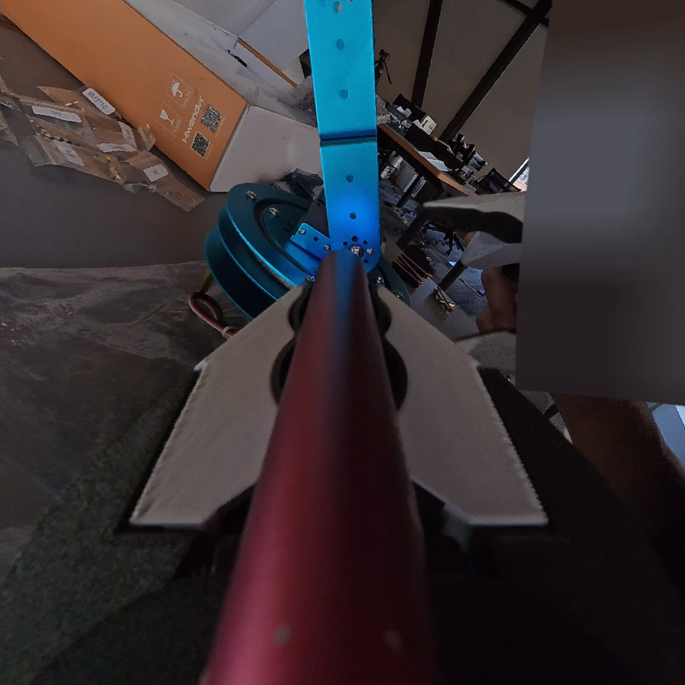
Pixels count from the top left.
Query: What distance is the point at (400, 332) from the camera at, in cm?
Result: 11 centimetres.
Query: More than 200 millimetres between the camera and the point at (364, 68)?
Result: No.
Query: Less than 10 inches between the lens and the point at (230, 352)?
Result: Yes.
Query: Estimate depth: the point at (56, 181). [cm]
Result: 25 centimetres.
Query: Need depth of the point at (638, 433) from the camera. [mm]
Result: 309 millimetres.
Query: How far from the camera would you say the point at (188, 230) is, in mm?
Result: 300 millimetres.
